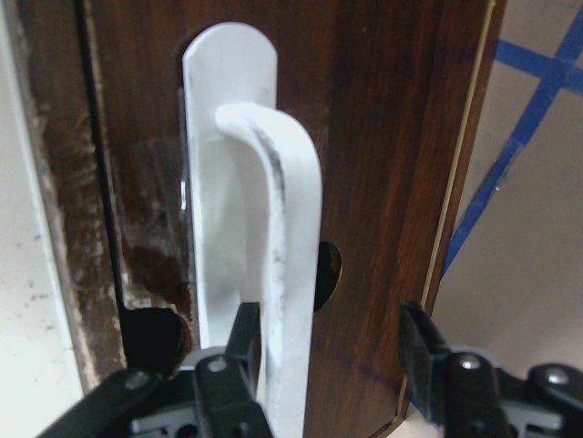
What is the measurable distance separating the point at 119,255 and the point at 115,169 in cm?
2.6

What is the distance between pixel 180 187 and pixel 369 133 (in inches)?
3.37

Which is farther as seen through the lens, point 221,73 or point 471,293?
point 471,293

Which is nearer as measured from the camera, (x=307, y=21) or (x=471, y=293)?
(x=307, y=21)

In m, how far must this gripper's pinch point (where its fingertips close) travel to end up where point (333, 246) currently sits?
0.040

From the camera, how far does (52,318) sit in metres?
0.123

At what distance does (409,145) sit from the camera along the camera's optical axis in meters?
0.198

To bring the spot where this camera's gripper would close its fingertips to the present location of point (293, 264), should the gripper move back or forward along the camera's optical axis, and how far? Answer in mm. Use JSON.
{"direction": "back", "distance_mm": 44}

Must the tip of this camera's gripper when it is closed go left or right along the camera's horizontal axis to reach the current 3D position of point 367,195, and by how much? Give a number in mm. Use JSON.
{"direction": "right", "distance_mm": 20}

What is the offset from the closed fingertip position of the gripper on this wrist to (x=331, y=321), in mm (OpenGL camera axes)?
(5, -13, -51)

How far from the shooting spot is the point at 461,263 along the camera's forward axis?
258mm

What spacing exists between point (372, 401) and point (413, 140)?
0.173m

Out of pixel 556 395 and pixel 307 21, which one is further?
pixel 307 21

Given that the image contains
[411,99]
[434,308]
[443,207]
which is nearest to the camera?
[411,99]

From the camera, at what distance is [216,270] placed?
0.138 metres

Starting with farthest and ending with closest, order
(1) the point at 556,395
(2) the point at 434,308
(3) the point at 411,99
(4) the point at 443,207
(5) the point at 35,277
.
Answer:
1. (2) the point at 434,308
2. (4) the point at 443,207
3. (3) the point at 411,99
4. (5) the point at 35,277
5. (1) the point at 556,395

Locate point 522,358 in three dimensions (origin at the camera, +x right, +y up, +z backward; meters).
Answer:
(0.128, -0.080, -0.243)

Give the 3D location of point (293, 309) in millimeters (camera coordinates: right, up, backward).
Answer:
(-1, -26, -122)

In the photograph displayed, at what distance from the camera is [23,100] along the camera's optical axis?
3.83 inches

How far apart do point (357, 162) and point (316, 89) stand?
0.135 feet

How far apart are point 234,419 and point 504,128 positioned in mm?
202

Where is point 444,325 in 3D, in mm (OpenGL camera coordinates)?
(96, -70, -279)

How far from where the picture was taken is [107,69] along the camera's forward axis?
10.2 cm

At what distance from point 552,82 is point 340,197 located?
0.116m

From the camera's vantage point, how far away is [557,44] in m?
0.193

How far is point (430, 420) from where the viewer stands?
118 mm

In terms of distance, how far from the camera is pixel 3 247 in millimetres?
108
